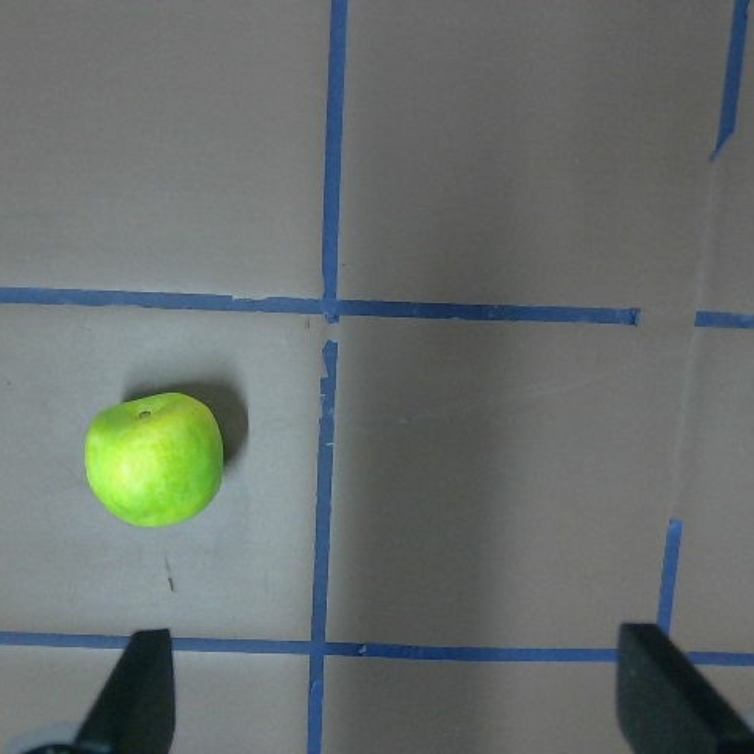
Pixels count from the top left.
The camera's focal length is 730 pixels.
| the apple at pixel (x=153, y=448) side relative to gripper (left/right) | Left. |
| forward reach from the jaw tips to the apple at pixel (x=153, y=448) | 25.0 centimeters. |
